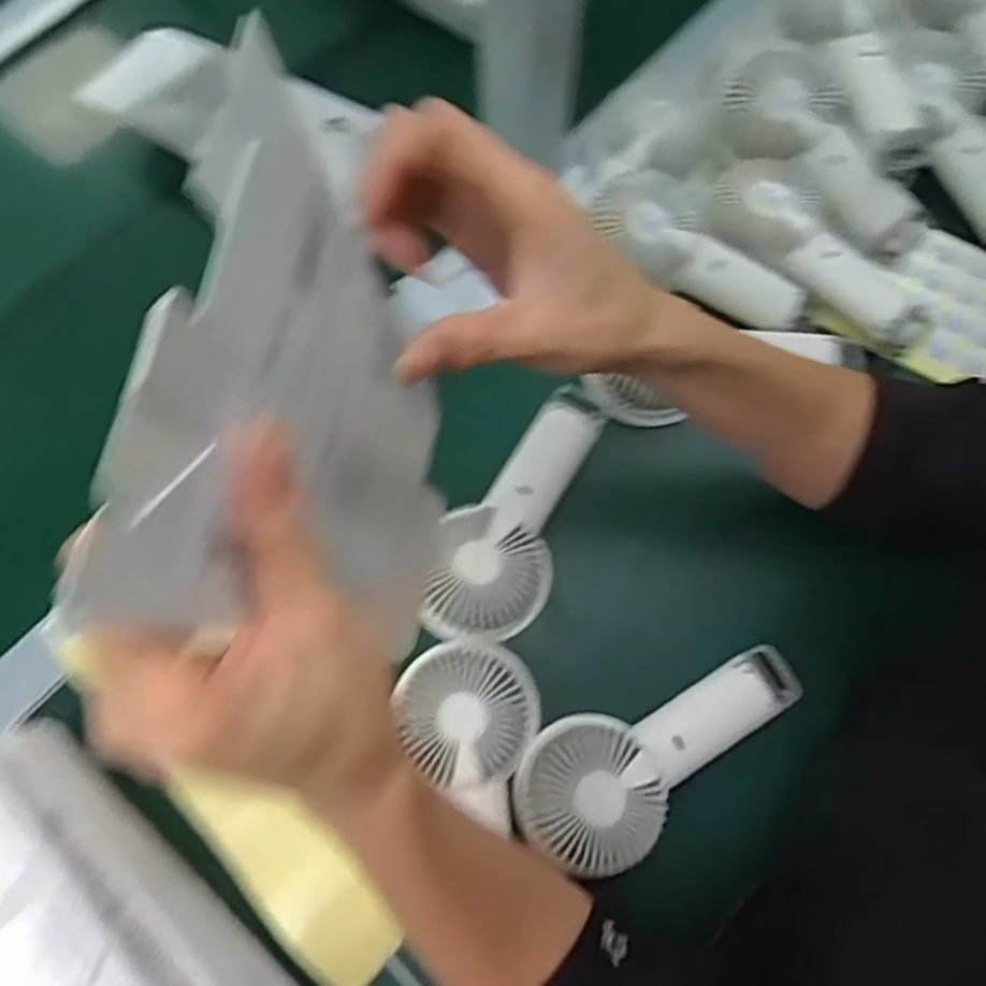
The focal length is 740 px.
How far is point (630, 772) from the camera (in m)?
0.43
